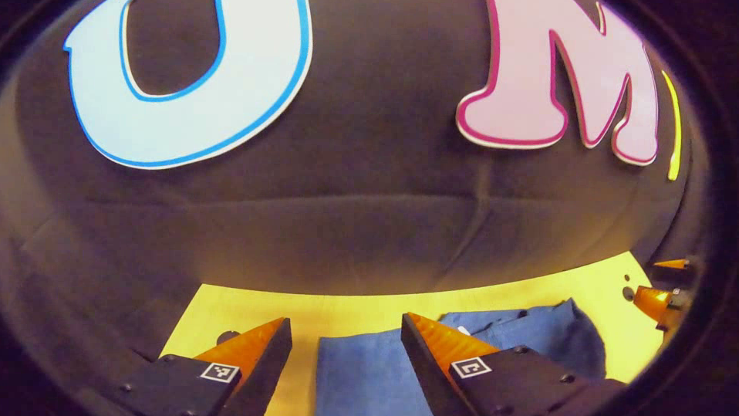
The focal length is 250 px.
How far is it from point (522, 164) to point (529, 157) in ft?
0.04

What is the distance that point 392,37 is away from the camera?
12.2cm

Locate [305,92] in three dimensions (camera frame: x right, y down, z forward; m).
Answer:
(-0.042, -0.092, 0.150)

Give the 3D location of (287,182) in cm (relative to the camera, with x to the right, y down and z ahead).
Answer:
(-7.1, -2.6, 20.5)

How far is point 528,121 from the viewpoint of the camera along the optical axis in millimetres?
160

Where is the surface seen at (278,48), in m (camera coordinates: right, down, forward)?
(-0.054, -0.118, 0.120)

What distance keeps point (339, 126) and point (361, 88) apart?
0.04 m

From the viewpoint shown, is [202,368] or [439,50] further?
[439,50]

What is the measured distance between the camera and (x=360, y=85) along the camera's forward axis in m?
0.15

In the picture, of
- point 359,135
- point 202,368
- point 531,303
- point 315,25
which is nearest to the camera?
point 202,368

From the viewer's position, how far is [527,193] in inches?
9.25

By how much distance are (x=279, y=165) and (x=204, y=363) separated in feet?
0.56

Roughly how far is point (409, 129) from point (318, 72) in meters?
0.08

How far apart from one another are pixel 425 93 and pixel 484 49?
2.44 inches

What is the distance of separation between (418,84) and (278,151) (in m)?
0.12

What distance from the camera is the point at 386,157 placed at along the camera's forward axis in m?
0.19

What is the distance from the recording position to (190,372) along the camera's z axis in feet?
0.18

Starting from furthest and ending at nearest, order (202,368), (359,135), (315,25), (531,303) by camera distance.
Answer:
(531,303) > (359,135) > (315,25) > (202,368)

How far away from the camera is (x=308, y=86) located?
0.15m

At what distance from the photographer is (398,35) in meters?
0.12

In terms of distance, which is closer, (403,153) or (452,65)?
(452,65)

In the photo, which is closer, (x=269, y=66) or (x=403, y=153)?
(x=269, y=66)

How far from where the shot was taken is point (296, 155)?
187mm
